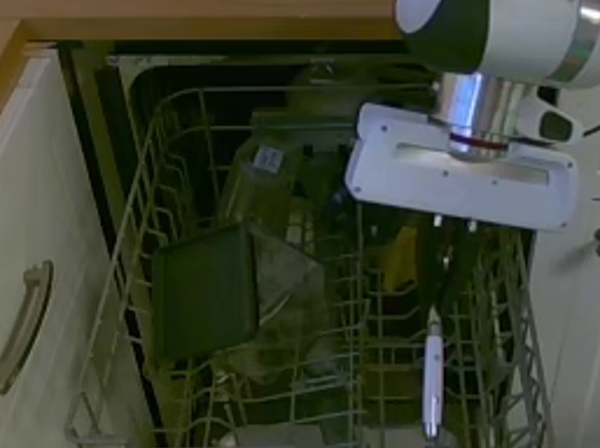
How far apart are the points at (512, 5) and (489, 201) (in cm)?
21.9
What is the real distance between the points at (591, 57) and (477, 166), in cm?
16.1
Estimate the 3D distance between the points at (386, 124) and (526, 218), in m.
0.150
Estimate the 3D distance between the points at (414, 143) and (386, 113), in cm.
3.5
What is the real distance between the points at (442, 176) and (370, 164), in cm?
6.3
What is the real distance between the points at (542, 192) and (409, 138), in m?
0.128
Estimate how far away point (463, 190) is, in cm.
78.5
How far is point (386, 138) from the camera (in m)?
0.767
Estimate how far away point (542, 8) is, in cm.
64.1
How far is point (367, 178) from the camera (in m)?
0.770
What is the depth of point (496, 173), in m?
0.790
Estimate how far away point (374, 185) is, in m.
0.772
